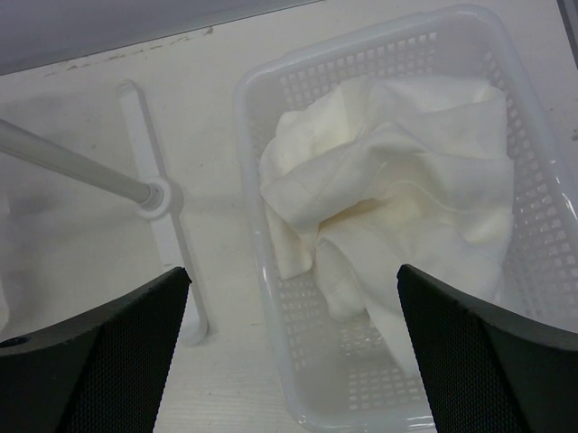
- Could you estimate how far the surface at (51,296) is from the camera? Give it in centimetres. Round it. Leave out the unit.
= 47
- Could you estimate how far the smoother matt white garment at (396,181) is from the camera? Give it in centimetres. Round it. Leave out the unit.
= 31
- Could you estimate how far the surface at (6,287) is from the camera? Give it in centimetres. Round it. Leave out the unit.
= 49
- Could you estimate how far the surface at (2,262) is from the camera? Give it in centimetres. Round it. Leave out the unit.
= 50
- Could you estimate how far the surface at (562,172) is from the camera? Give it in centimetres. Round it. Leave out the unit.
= 28
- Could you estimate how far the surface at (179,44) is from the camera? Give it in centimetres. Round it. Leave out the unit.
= 52
